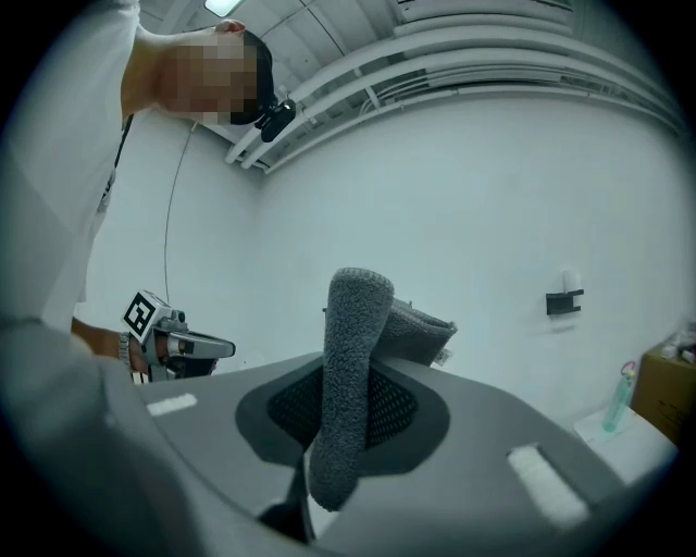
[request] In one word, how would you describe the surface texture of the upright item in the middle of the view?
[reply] Fuzzy
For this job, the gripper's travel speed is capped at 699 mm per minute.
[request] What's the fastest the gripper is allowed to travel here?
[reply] 699 mm per minute
[request] Could you estimate how far pixel 398,140 is from the camera? [inches]
[reply] about 37.0 inches
[request] I want to know how far the grey cloth near 350,359 is from the camera. [inches]
[reply] about 3.3 inches
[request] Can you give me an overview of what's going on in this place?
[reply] A person in a white top, with a device strapped to their head, leans in from the left of a plain white-walled room. A hand-held gripper device with a black-and-white marker is by their arm, and soft grey material stands up in the center. Pipes run along the ceiling, and a brown box sits at the right edge.
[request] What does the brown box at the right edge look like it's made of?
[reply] It looks like it is made of cardboard.
